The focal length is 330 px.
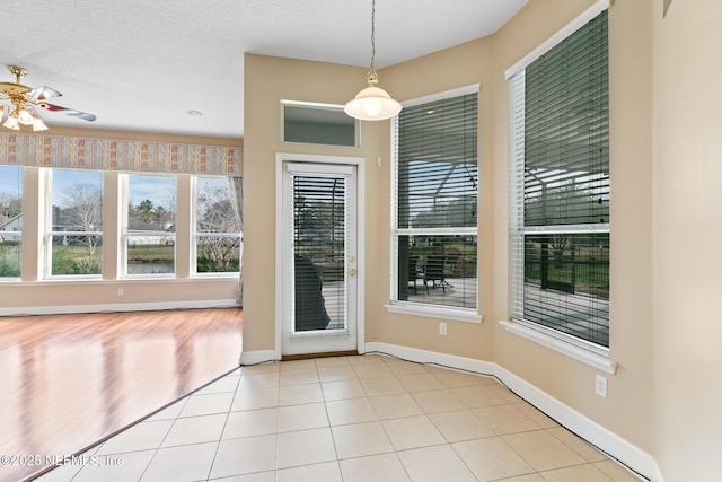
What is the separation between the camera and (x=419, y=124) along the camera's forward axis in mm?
3479

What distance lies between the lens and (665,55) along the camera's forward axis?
5.32ft

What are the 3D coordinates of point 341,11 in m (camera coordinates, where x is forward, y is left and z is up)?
(2.76, 0.16, 1.89)

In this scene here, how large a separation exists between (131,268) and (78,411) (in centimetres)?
409

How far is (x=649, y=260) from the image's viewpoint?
70.7 inches

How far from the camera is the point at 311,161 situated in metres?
3.55

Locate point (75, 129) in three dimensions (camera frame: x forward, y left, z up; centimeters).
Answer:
(552, 473, 185)

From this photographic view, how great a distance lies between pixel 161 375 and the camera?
3.16 metres

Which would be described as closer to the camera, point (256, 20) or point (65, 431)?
point (65, 431)

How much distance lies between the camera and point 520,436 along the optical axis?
2.18 m

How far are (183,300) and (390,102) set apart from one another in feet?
18.2

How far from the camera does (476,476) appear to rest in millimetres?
1800

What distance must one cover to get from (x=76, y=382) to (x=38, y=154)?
4.45 metres

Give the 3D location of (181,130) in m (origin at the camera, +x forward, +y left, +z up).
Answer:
(5.74, 3.10, 1.90)

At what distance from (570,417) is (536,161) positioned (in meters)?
1.86

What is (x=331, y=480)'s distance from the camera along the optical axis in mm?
1772

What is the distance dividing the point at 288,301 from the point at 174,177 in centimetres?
406

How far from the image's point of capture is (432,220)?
340 cm

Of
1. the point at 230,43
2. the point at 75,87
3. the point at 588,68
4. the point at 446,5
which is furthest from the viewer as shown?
the point at 75,87

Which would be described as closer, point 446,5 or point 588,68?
point 588,68

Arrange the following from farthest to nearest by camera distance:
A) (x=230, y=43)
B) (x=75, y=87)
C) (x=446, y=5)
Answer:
(x=75, y=87)
(x=230, y=43)
(x=446, y=5)

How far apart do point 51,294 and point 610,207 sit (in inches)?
298

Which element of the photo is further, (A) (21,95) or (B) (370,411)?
(A) (21,95)
